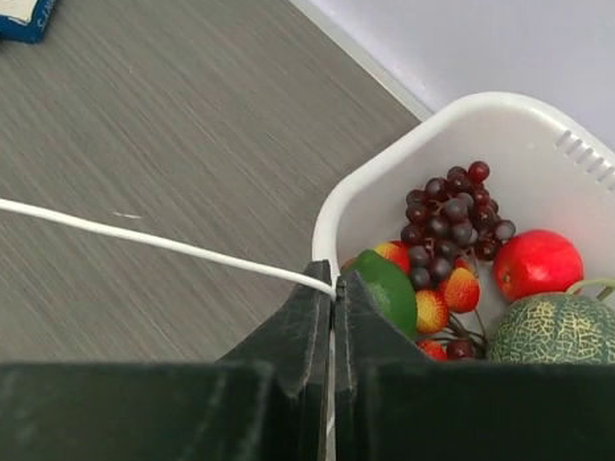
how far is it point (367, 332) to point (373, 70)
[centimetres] I get 58.1 cm.
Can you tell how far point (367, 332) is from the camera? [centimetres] Somewhere near 9.4 cm.
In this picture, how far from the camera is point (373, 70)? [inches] Close to 24.8 in.
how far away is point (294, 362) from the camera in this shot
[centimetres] Approximately 8.1 cm.
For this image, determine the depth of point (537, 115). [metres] 0.433 m, roughly.
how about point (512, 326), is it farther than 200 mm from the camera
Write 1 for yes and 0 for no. 1
